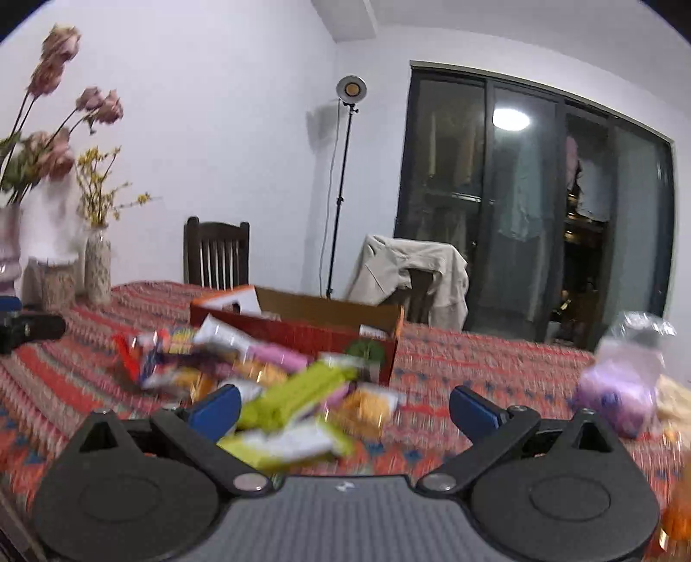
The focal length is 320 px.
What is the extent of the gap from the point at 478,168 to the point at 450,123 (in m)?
0.40

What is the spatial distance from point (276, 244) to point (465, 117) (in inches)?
64.89

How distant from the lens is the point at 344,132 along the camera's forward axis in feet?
6.05

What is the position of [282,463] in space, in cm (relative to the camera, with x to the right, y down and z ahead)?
(-5.1, 11.9, 23.0)

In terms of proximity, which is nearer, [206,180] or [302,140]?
[206,180]

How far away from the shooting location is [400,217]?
205.9 centimetres

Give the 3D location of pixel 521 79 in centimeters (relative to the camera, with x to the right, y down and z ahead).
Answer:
(124.4, -165.9, 158.2)

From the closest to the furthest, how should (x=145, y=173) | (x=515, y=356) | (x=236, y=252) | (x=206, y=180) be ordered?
(x=515, y=356), (x=145, y=173), (x=206, y=180), (x=236, y=252)

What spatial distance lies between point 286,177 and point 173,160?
903 millimetres

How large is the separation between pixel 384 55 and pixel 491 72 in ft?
2.59

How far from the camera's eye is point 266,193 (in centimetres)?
156.1

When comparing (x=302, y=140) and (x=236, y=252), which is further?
(x=302, y=140)

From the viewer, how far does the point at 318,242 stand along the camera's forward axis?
215.5 centimetres

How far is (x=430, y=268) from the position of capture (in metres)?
1.38

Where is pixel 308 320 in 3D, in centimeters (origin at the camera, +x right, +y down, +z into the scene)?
(-8.0, 1.7, 66.7)

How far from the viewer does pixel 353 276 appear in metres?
1.53

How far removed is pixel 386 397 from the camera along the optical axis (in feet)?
1.14

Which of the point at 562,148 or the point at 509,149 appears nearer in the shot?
the point at 562,148

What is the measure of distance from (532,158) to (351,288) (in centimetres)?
191.0

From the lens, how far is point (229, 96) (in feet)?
3.43

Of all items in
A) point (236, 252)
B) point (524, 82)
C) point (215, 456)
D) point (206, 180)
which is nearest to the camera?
point (215, 456)

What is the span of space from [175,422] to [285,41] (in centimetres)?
193.2

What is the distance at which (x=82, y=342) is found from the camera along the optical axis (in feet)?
1.29
